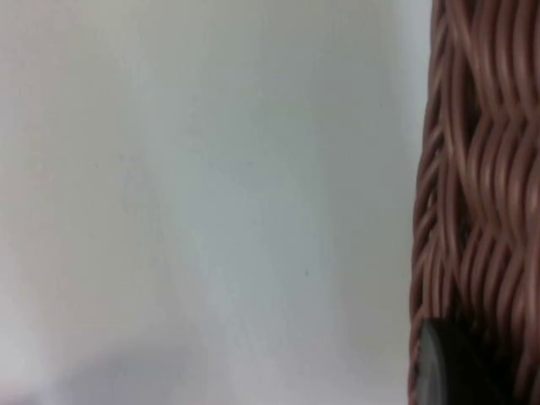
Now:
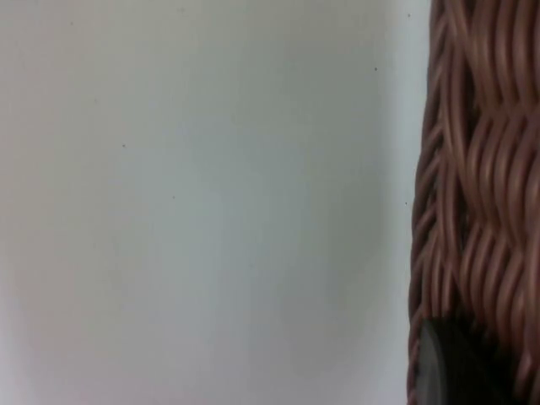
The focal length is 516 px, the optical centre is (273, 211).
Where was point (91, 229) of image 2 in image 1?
out of view
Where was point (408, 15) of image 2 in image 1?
hidden
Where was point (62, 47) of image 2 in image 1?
out of view
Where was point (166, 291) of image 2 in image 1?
out of view
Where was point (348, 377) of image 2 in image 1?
out of view
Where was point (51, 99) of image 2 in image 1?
out of view
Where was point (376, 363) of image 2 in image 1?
out of view
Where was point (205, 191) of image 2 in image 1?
out of view
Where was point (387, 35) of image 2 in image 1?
hidden
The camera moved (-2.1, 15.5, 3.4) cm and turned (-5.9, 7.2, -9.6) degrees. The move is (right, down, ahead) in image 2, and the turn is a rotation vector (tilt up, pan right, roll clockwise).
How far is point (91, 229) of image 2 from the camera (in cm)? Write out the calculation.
Same point in image 1: out of view, so can't triangulate
Depth ≈ 22.6 cm
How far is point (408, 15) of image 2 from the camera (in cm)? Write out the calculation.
Same point in image 1: hidden, so can't triangulate
Depth ≈ 28.8 cm
